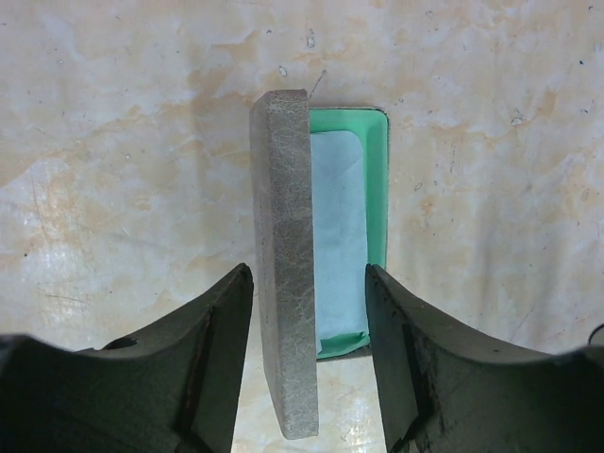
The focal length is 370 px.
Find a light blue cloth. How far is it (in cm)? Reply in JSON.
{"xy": [336, 151], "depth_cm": 22.8}
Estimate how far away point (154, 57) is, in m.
0.20
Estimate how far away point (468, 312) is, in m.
0.28
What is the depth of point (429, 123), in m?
0.24
